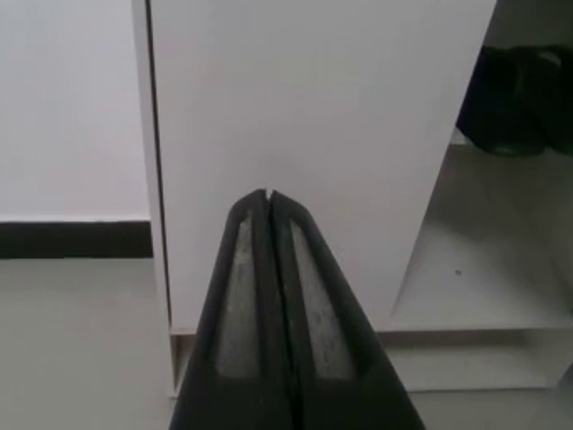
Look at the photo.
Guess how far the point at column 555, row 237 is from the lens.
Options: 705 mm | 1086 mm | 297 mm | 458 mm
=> 705 mm
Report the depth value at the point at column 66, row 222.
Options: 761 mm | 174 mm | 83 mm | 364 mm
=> 761 mm
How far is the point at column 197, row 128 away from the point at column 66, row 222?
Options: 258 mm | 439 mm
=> 439 mm
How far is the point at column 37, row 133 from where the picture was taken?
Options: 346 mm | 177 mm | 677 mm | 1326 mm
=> 677 mm
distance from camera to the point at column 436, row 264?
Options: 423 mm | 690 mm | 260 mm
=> 690 mm
